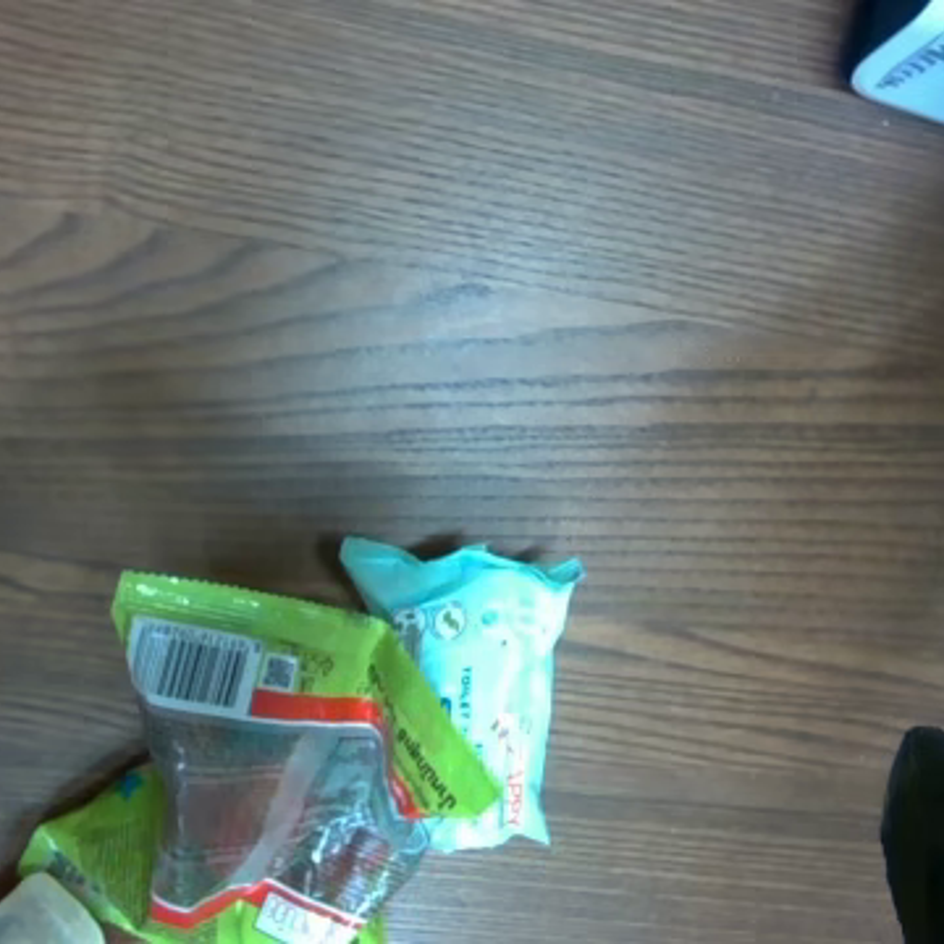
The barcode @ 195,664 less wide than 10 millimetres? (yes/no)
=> no
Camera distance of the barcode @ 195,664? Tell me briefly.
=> About 245 millimetres.
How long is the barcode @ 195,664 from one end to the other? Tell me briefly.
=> Estimated 35 millimetres.
